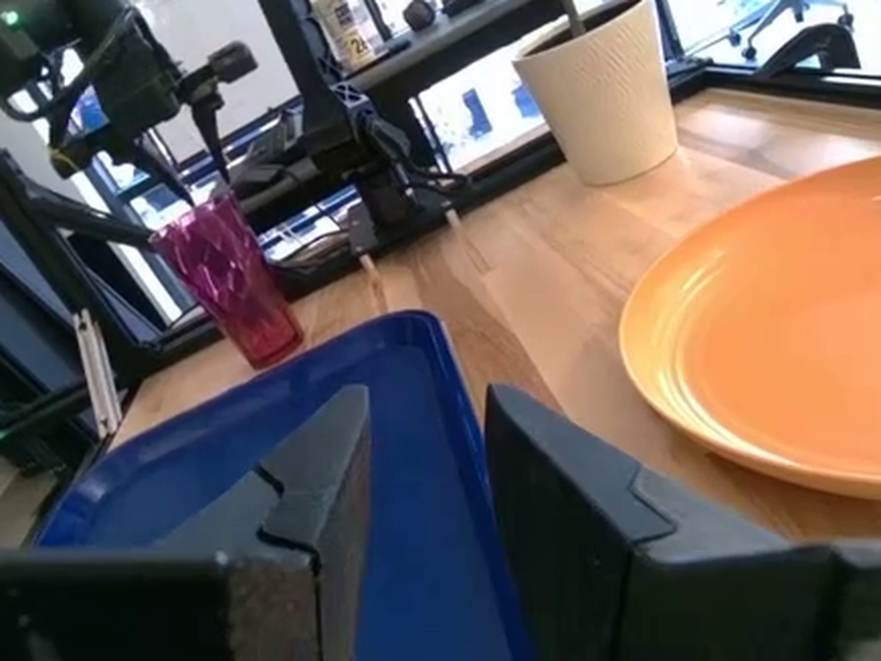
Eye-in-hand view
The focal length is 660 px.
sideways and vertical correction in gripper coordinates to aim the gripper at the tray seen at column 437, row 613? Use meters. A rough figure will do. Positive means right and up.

[0.02, -0.18]

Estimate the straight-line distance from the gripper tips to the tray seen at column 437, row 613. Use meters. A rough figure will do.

0.23

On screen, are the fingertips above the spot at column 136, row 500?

yes

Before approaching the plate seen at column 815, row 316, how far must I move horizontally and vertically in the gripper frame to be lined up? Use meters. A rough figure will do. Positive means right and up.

[0.22, -0.07]

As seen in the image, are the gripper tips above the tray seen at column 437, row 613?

yes

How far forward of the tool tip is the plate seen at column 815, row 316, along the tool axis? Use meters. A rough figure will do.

0.22

